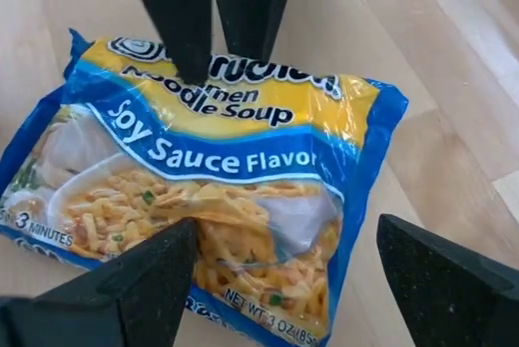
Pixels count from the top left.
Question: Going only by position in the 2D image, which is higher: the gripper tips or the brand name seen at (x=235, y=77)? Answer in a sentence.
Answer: The brand name seen at (x=235, y=77) is higher in the 2D image.

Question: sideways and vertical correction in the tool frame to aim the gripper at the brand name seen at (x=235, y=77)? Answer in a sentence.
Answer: The in-plane displacement from the gripper axis to the brand name seen at (x=235, y=77) amounts to 1.9 cm left and 4.8 cm up.

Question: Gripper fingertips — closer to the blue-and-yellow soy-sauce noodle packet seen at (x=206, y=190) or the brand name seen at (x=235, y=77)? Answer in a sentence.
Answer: Weighing the blue-and-yellow soy-sauce noodle packet seen at (x=206, y=190) against the brand name seen at (x=235, y=77), the one closer to the hand is the blue-and-yellow soy-sauce noodle packet.

